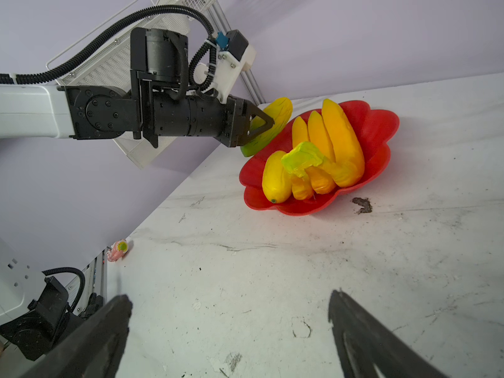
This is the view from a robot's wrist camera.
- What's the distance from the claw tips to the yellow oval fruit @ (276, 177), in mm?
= 262
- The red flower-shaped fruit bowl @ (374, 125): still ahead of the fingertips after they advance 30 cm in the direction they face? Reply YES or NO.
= NO
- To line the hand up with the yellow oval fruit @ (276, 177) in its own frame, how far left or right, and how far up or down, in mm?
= 81 right, 58 down
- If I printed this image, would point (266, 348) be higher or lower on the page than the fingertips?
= lower
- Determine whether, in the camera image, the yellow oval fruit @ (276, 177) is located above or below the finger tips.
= above
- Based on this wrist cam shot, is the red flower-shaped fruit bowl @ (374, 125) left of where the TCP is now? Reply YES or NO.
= NO
